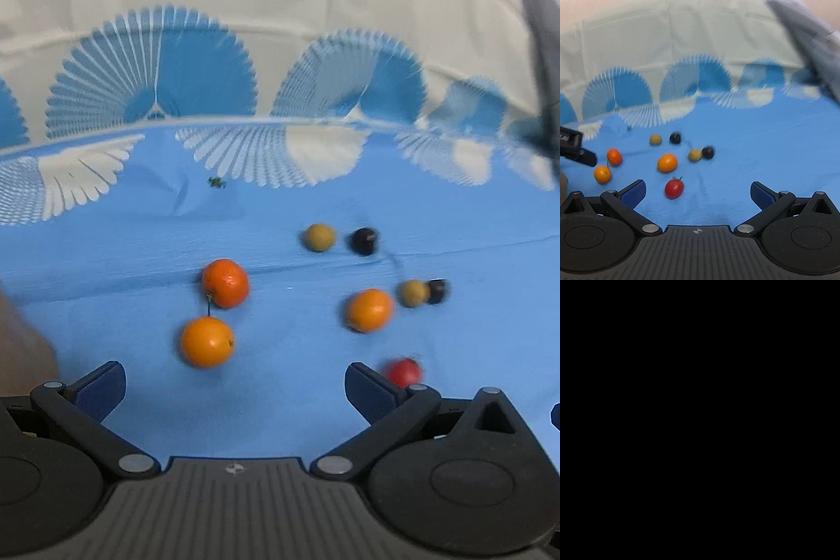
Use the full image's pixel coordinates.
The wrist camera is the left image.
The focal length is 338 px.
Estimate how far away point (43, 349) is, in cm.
21.6
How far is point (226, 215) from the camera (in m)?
0.330
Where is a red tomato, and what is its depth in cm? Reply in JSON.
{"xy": [403, 373], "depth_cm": 23.6}
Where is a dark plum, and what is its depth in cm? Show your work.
Position in the image: (365, 241)
Edge pixels: (364, 227), (364, 256)
Span in the image = 256 - 227 = 29 px
Real span ~ 2.7 cm
Distance from the camera = focal length * real span / span in the image = 338 * 2.7 / 29 = 31.5 cm
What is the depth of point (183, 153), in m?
0.362
